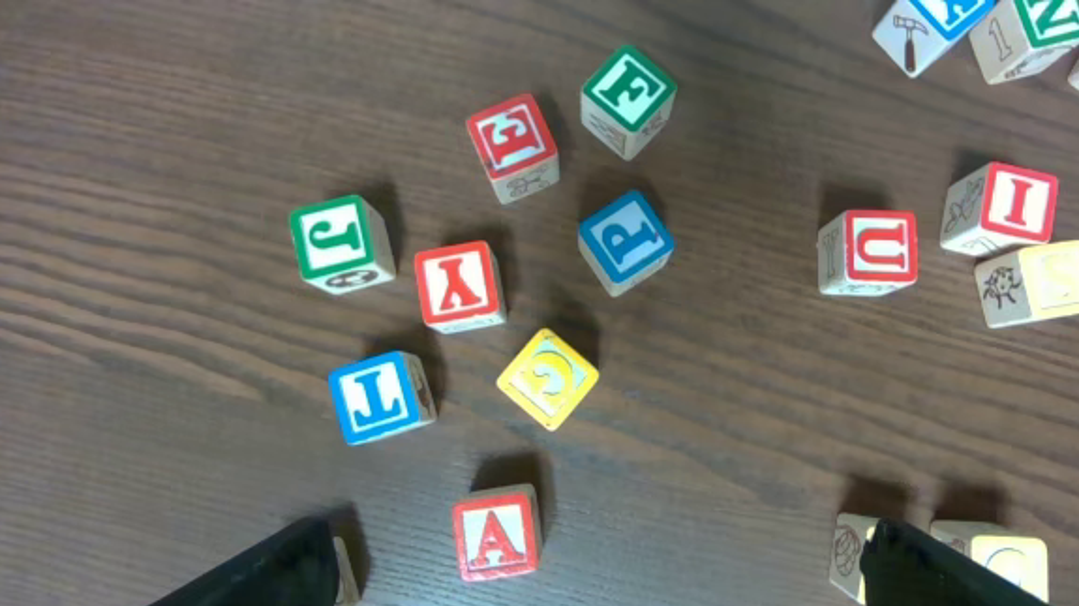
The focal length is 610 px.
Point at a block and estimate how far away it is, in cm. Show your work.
Location: (625, 106)
Edges: (596, 136), (660, 67)
Size in pixels = sqrt((660 - 596)^2 + (136 - 67)^2) = 94 px
Actual size ≈ 3.9 cm
Depth = focal length * actual size / size in pixels = 610 * 3.9 / 94 = 25.3 cm
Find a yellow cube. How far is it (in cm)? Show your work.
Location: (1034, 282)
Edges: (1031, 248), (1043, 319)
Size in pixels = sqrt((1043 - 1031)^2 + (319 - 248)^2) = 72 px
Actual size ≈ 2.9 cm
Depth = focal length * actual size / size in pixels = 610 * 2.9 / 72 = 24.6 cm
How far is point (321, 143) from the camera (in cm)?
28.0
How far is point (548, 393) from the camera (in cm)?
24.0
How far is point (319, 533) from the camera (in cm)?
9.2
